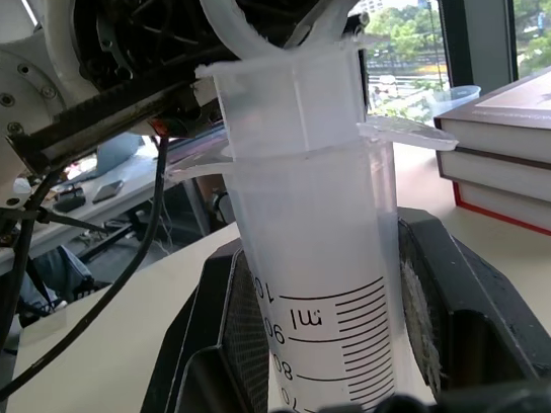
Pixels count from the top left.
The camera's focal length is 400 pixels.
Query: Please tell me the depth of point (208, 7) as seen from the camera. Measure in mm.
Result: 72 millimeters
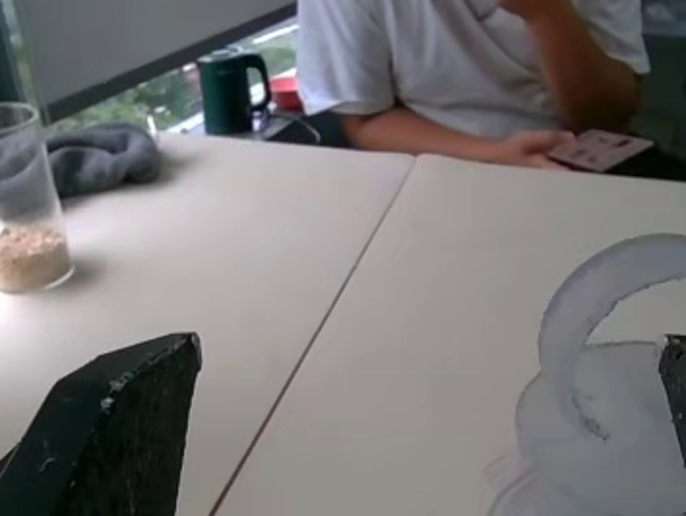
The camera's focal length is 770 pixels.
Query: Please tell me the depth of point (41, 489) as seen from the camera. Measure in mm.
Result: 64 millimeters
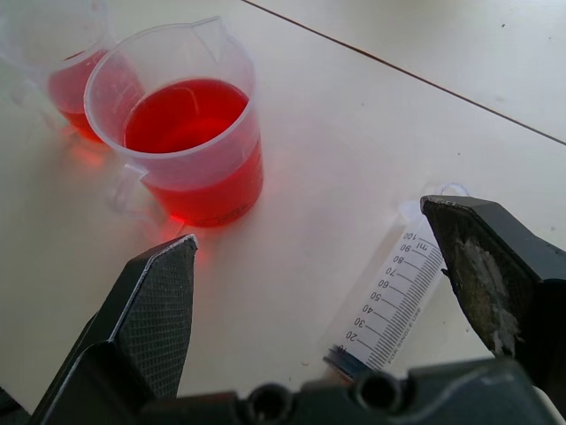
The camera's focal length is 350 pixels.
Query: Please tell me the depth of point (339, 107) as seen from the camera. Measure in mm.
Result: 291 millimeters
